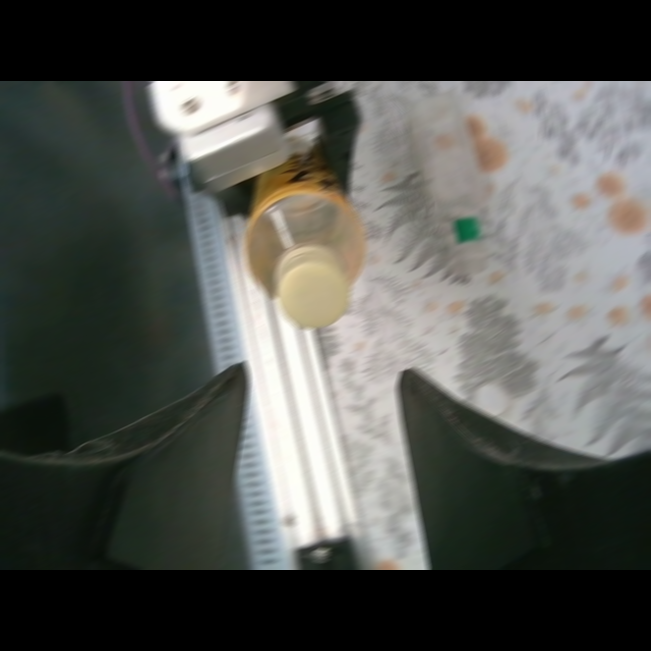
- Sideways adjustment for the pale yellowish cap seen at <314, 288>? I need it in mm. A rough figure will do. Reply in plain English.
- 4 millimetres left or so.
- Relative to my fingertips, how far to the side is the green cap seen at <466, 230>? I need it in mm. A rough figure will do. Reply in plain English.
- About 149 millimetres right, I think.
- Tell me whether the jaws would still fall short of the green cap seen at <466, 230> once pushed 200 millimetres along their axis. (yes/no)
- yes
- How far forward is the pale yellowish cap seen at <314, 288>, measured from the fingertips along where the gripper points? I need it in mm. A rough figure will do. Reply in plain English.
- 33 millimetres or so.
